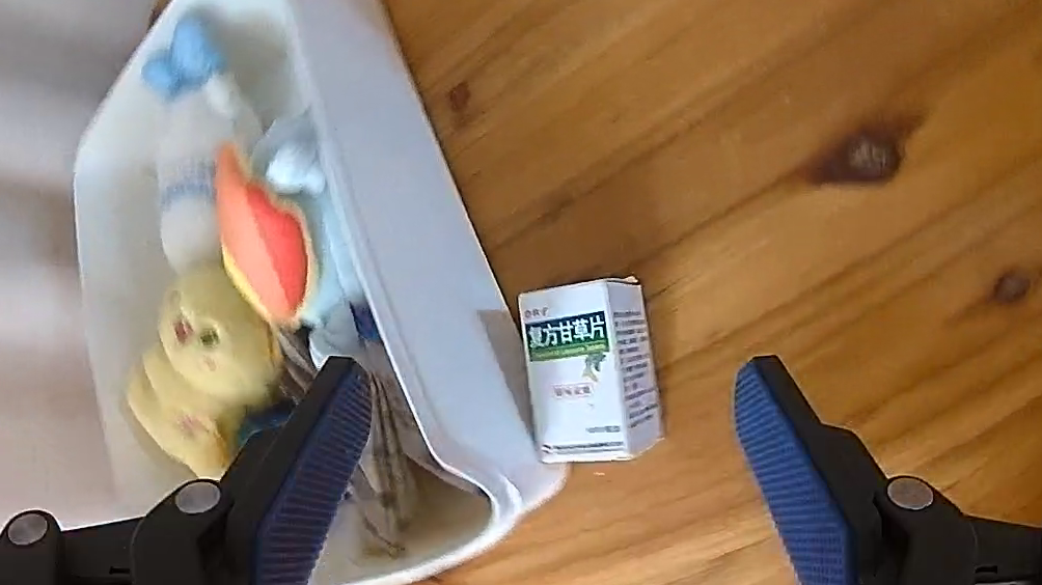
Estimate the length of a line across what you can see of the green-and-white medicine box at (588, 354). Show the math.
Actual span ≈ 6.5 cm
Edges: (579, 282), (603, 462)
Span in pixels = √((603 - 579)² + (462 - 282)²) = 182 px
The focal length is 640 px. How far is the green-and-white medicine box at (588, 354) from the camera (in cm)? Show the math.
Depth = focal length × actual span / span in pixels = 640 × 6.5 / 182 = 22.9 cm
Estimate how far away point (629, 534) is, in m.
0.24
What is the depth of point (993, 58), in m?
0.20
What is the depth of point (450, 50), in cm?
33.1
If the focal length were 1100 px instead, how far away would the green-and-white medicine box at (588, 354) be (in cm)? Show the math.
Depth = focal length × actual span / span in pixels = 1100 × 6.5 / 182 = 39.3 cm
